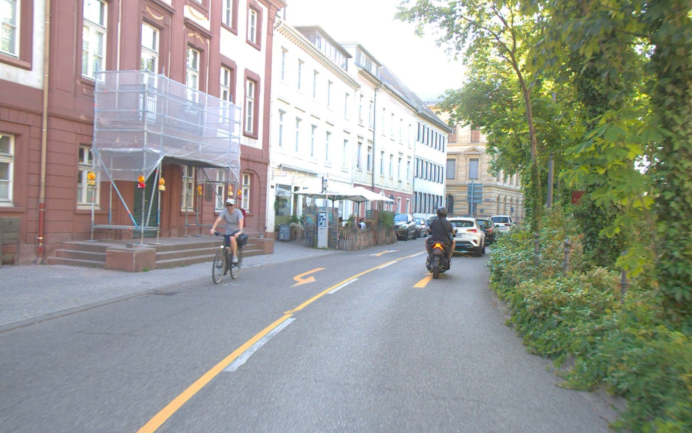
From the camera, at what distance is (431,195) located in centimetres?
6754

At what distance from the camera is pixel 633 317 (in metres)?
5.56

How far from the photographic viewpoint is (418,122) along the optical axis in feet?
203

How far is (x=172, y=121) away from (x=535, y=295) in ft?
40.1

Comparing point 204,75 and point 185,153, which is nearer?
point 185,153

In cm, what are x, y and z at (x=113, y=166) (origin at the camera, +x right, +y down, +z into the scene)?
(-653, -134, 1709)

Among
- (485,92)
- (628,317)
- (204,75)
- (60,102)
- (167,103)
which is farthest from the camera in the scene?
(485,92)

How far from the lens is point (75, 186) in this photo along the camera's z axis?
16.2 meters

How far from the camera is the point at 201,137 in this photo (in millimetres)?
20537

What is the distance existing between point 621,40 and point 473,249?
1796 cm

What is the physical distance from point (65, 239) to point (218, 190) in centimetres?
940

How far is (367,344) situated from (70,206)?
38.2 ft

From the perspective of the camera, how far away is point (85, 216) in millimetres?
16625

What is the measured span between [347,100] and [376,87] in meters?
6.59

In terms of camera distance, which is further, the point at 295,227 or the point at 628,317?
the point at 295,227

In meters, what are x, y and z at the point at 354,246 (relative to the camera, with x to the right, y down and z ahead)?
(0.39, 1.34, 28.10)

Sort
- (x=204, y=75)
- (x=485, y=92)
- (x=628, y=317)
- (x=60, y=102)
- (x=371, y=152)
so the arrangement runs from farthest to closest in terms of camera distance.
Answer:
(x=371, y=152), (x=485, y=92), (x=204, y=75), (x=60, y=102), (x=628, y=317)

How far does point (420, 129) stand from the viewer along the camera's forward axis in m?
62.4

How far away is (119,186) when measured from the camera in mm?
17875

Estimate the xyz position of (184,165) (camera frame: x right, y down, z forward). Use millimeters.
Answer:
(-5569, -1662, 20941)

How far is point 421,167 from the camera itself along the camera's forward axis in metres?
63.7

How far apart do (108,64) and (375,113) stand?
106ft

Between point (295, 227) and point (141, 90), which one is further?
point (295, 227)
